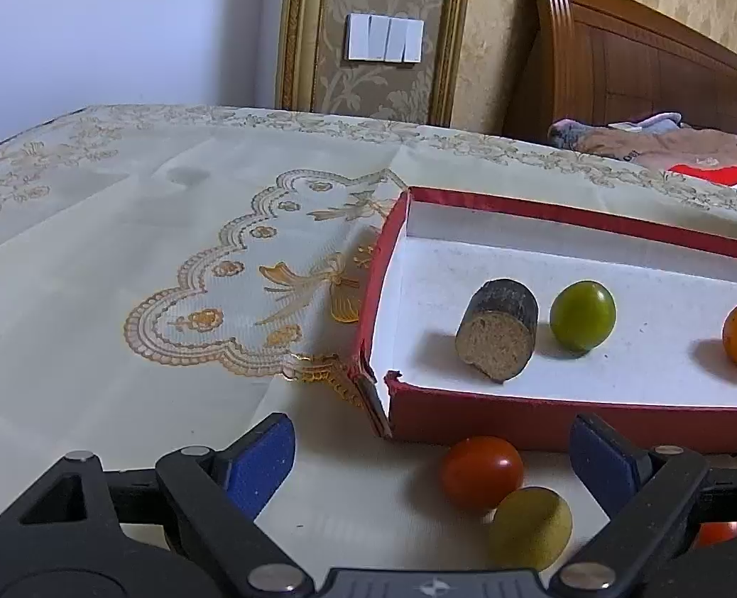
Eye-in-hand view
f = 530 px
Q: In terms of distance from the camera, by what margin does pixel 715,163 exceed pixel 604,381? In millimetres, please. A rough figure will do. Spell it out.
A: nine hundred seventy-nine millimetres
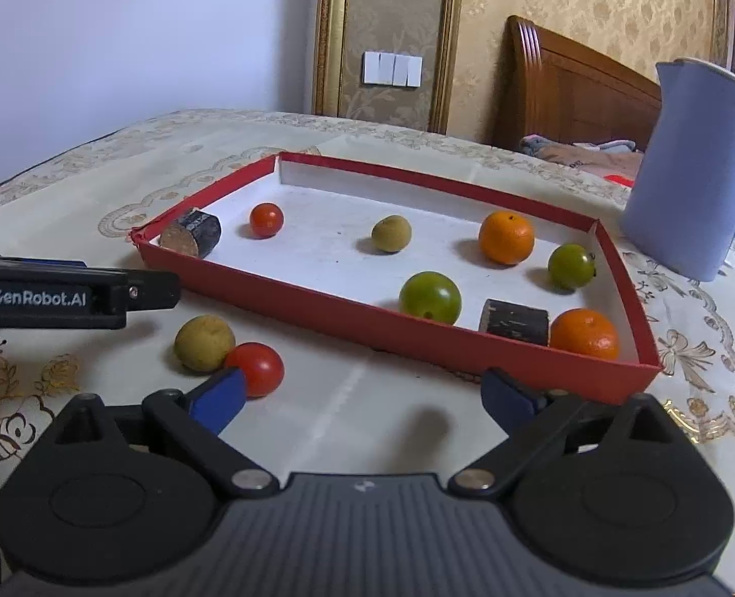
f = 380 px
Q: In terms of distance from the camera, by what margin does pixel 422,79 exceed pixel 416,429? In millimetres, please. A rough figure will do. Spell it out.
A: seven hundred eighty-four millimetres
